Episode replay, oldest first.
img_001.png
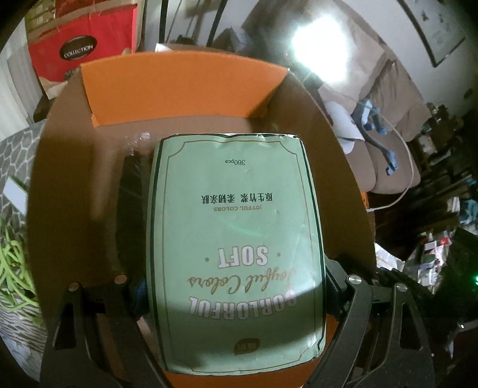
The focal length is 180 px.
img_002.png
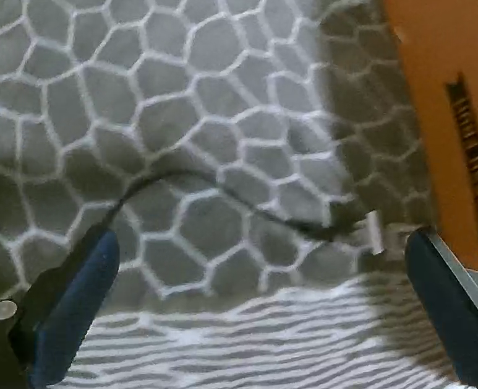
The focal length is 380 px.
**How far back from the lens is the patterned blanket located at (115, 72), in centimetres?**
20.0 cm

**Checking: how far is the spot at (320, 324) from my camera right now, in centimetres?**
19.9 cm

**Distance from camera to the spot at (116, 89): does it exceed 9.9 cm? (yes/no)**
yes

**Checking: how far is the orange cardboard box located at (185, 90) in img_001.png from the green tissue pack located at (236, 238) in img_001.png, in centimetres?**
17.7 cm

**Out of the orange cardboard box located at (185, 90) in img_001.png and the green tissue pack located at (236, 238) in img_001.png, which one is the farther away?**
the orange cardboard box

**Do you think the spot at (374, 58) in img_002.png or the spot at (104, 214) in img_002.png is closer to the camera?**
the spot at (104, 214) in img_002.png

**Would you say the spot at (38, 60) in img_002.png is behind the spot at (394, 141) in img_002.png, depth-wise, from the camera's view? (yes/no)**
no

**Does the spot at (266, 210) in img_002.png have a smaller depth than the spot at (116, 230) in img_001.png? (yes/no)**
no

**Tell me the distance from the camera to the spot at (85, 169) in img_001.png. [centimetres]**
14.1 cm

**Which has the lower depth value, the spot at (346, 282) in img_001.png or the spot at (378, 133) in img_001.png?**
the spot at (346, 282) in img_001.png

